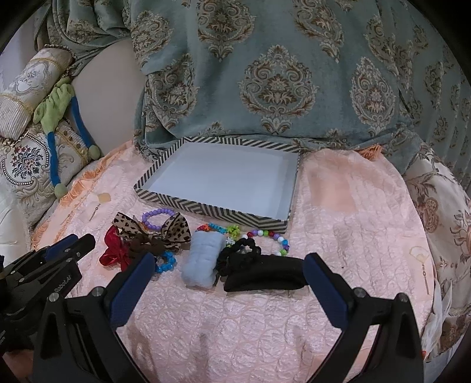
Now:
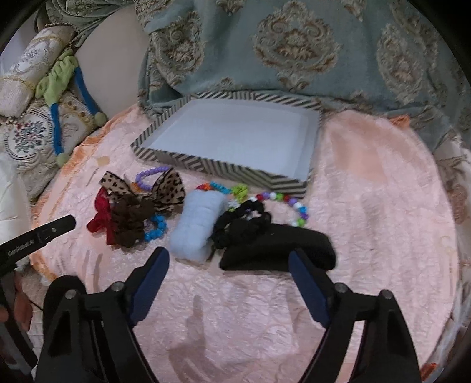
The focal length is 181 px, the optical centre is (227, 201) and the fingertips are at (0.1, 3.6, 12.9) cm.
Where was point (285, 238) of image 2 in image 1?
[273, 265]
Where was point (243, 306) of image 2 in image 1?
[244, 318]
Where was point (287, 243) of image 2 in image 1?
[275, 268]
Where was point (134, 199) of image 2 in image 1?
[146, 238]
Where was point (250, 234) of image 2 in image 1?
[246, 264]
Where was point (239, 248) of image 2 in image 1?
[239, 274]
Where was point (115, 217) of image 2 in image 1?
[131, 253]
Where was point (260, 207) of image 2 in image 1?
[251, 243]
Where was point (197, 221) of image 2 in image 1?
[204, 256]
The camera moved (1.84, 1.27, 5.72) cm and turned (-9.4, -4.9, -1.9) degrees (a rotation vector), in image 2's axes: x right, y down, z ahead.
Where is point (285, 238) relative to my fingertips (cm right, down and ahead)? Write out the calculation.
In image 1: (273, 265)
Lens distortion: small
With the camera's turn undone = (273, 265) rotated by (9.4, 4.9, 1.9) degrees = (286, 236)
Parallax in y = 236 - 238 = -2 px, too small to triangulate
Depth: about 15.3 cm
Right of the camera: about 5.2 cm
Down from the camera: about 3.3 cm
From the fingertips = (right, down, depth) - fingertips = (5.2, 3.3, 15.3) - (0.1, 3.6, 12.9) = (5.1, -0.3, 2.4) cm
Between the fingers? no
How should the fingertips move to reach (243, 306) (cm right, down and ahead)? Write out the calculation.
In image 1: (244, 318)
Lens distortion: too large to triangulate
Depth: about 14.7 cm
Right of the camera: about 1.5 cm
Down from the camera: about 9.8 cm
From the fingertips = (right, down, depth) - fingertips = (1.5, 9.8, 14.7) - (0.1, 3.6, 12.9) = (1.4, 6.2, 1.8) cm
Between the fingers? no
